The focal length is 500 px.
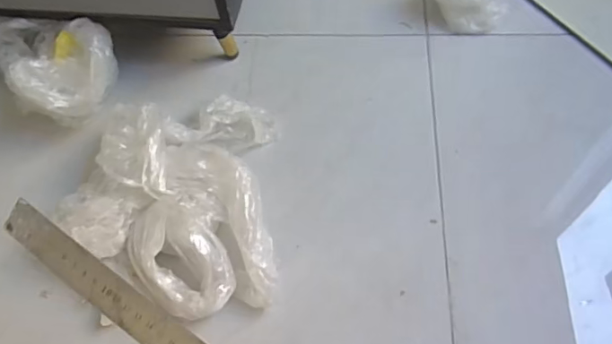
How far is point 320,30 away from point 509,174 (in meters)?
0.389

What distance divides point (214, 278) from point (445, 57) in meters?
0.499

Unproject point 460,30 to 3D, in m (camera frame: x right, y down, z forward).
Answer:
(0.256, -0.235, 0.827)

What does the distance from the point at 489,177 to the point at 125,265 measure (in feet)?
1.641

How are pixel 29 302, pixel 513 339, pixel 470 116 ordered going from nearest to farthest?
pixel 513 339
pixel 29 302
pixel 470 116

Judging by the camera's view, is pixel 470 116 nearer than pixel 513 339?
No

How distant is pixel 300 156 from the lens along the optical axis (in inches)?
28.09

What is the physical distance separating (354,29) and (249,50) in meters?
0.180

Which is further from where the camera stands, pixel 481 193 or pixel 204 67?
pixel 204 67

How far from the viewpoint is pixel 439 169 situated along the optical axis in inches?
27.27

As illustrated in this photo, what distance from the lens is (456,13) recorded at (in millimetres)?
821

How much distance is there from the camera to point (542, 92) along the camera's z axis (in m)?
0.757

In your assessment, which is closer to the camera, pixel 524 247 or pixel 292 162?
pixel 524 247

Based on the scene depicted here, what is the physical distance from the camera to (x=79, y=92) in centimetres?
69.7

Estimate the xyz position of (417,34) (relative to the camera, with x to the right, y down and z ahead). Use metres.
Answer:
(0.185, -0.229, 0.830)

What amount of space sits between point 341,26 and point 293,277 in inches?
17.65

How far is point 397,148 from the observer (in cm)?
70.3

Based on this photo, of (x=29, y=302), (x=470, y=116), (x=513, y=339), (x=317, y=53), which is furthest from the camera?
(x=317, y=53)

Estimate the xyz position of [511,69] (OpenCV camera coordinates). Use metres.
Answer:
(0.320, -0.160, 0.781)

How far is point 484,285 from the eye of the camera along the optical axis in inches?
24.10

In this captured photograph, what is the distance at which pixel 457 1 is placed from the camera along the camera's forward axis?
813 mm

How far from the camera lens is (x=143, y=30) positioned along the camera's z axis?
783 millimetres

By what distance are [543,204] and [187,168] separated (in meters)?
0.468
